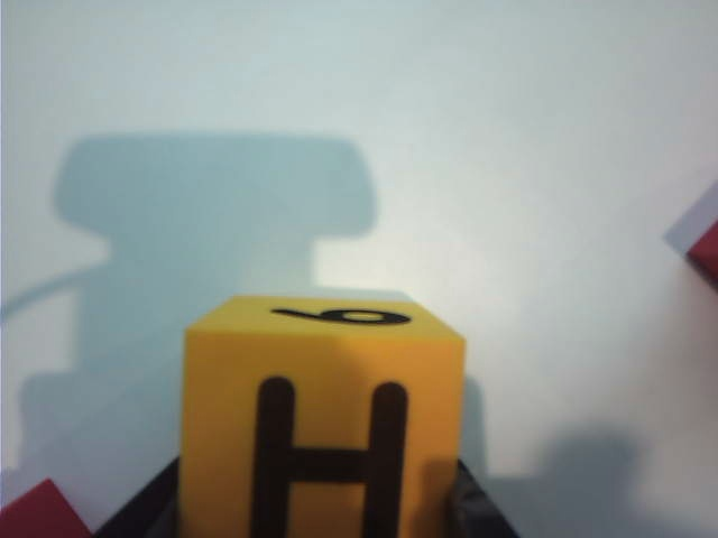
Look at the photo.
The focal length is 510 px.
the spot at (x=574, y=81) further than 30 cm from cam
no
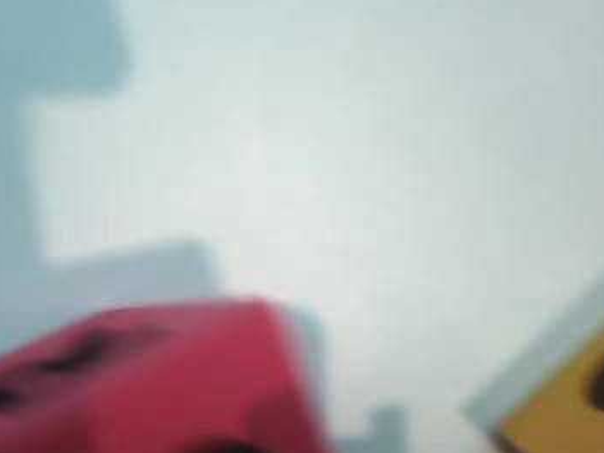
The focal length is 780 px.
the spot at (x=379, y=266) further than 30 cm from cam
no
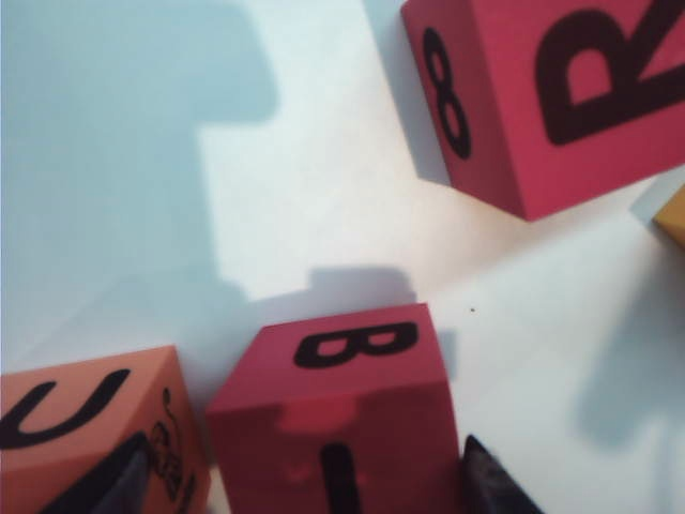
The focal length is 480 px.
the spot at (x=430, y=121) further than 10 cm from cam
yes
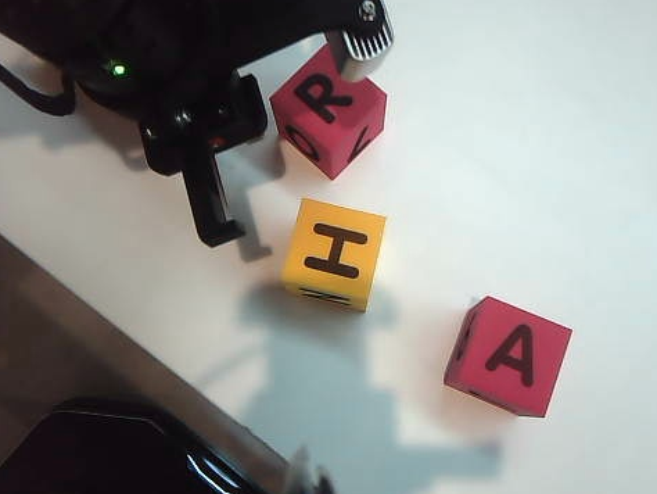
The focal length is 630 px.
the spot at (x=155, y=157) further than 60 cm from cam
no
